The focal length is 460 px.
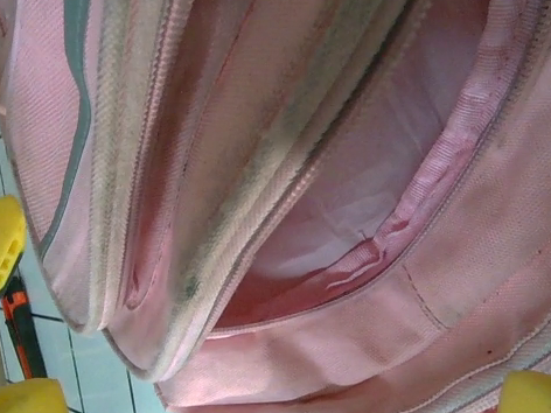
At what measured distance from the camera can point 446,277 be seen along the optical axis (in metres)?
0.136

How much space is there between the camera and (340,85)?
0.095 m

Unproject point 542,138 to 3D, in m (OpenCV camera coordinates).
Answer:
(0.065, -0.016, 0.113)

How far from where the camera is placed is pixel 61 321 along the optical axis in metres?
0.463

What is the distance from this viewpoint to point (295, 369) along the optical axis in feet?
0.540

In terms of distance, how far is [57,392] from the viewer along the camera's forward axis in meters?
0.089

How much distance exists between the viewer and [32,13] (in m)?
0.192

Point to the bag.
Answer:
[364, 179]

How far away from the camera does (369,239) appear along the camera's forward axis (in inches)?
6.17

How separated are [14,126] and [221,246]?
6.24 inches

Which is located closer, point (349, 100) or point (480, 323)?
point (349, 100)

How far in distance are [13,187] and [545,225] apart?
515mm

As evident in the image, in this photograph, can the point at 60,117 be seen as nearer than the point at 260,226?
No

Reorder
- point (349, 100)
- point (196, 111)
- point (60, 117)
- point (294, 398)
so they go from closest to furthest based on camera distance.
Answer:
point (349, 100)
point (196, 111)
point (294, 398)
point (60, 117)

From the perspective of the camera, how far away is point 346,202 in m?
0.161

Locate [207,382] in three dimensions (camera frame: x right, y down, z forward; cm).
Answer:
(-2.7, 6.9, 17.8)

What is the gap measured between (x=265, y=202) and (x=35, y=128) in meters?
0.148
